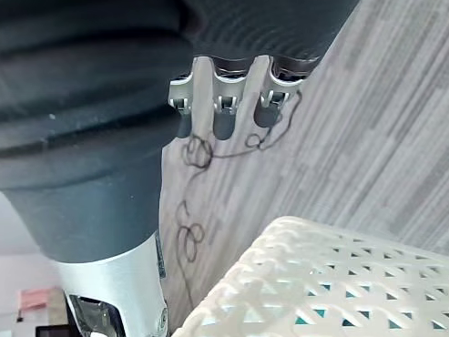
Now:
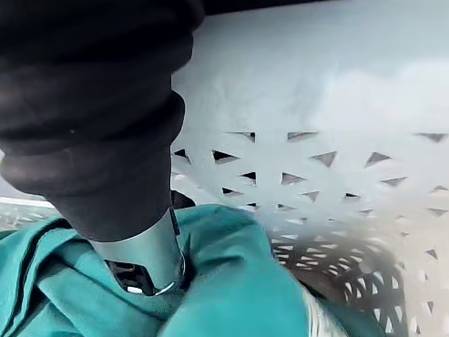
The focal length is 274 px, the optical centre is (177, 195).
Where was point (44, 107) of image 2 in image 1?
on the gripper
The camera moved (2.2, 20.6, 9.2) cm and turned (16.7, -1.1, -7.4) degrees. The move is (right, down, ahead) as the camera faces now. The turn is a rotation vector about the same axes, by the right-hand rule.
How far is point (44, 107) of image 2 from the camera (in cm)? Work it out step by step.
Same point in image 1: it moves with the camera, so can't triangulate
Depth by eye ≈ 4.3 cm
